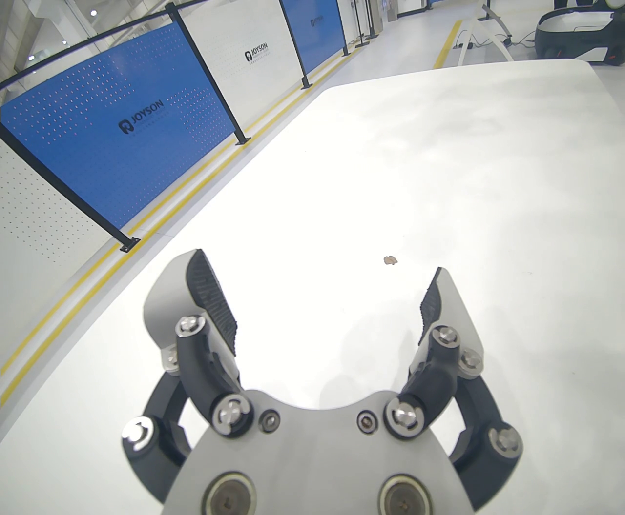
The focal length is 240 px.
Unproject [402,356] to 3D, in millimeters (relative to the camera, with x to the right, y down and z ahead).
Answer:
(63, 75, 175)

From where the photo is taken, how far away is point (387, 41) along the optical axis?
344.7cm

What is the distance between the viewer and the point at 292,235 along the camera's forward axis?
0.979ft

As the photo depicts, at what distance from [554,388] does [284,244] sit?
0.268m

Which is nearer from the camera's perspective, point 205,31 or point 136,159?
point 136,159

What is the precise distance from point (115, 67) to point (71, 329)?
1.699m

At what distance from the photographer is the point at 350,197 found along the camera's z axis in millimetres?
312

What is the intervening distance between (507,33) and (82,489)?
3534 mm

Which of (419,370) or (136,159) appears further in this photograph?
(136,159)

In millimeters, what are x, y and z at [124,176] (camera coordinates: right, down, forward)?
(-1384, -579, 1591)

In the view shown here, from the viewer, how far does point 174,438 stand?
0.223 ft

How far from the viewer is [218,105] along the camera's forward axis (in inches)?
81.18

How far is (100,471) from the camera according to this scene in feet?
0.591

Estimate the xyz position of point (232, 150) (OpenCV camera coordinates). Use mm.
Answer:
(-853, -1062, 2285)

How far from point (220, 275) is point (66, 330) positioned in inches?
72.19

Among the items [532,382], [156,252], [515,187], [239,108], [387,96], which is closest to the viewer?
[532,382]

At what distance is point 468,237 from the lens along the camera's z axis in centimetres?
22.2

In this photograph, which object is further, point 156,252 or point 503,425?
point 156,252

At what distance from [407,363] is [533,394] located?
0.078 meters

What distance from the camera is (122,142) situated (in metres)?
1.537

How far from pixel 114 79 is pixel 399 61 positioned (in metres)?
2.833

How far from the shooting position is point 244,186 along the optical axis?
0.427 metres

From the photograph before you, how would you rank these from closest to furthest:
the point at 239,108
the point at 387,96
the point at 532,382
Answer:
the point at 532,382, the point at 387,96, the point at 239,108
